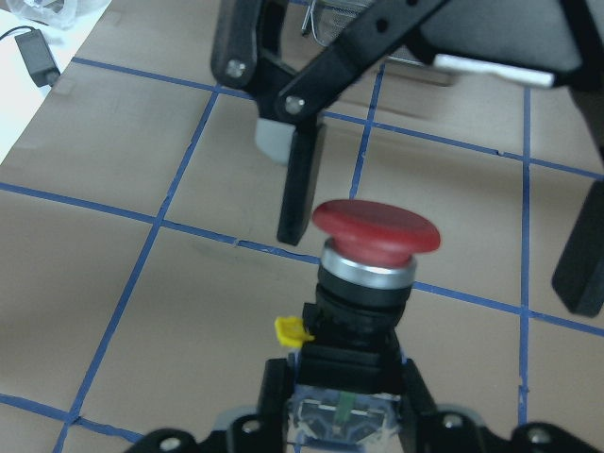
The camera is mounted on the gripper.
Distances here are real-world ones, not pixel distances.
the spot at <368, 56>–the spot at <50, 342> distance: 52.0 centimetres.
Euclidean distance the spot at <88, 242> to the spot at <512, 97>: 66.5 centimetres.
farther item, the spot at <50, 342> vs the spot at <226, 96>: The spot at <226, 96>.
